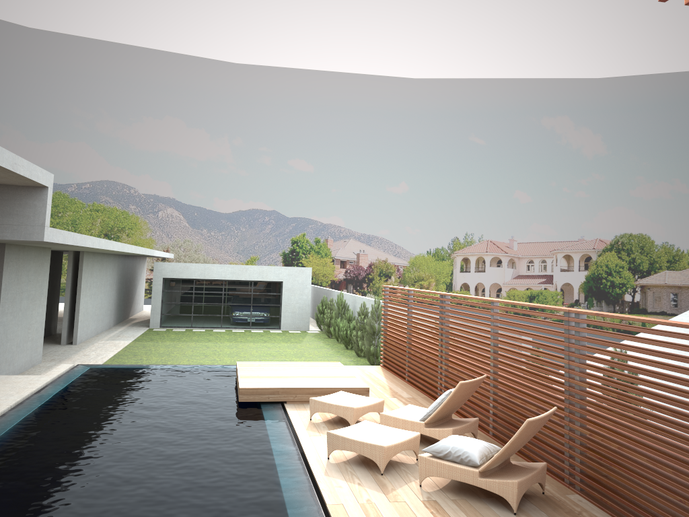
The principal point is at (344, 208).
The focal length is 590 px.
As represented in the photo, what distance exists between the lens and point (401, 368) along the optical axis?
11.5 meters

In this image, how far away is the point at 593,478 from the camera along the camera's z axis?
18.2ft

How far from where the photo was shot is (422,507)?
5.22 m

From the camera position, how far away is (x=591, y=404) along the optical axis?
5.55 meters

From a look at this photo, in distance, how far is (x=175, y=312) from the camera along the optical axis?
83.5 feet

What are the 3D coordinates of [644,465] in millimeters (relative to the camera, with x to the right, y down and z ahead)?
(2474, 2115, 4896)

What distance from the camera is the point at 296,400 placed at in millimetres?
9035

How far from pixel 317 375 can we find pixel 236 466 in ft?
13.3

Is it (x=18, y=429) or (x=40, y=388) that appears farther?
(x=40, y=388)

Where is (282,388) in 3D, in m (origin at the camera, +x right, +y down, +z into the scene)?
(-0.93, 2.73, 9.01)

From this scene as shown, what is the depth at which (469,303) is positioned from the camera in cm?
842

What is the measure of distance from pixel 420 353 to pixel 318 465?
4.56 m

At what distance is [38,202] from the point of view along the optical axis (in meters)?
10.0

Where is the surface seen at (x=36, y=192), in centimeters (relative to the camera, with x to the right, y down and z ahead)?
(-520, -27, 1004)

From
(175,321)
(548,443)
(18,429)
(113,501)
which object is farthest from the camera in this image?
(175,321)

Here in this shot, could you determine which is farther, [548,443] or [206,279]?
[206,279]

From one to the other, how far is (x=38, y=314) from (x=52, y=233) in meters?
5.49

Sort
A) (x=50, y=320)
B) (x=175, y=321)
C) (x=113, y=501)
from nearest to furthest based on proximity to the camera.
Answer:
(x=113, y=501) → (x=50, y=320) → (x=175, y=321)

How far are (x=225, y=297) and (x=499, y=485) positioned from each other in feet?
71.4

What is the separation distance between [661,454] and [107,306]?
74.1ft

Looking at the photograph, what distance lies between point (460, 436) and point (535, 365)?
138 cm

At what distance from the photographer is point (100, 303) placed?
22.2 metres

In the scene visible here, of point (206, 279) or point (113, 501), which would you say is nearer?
point (113, 501)
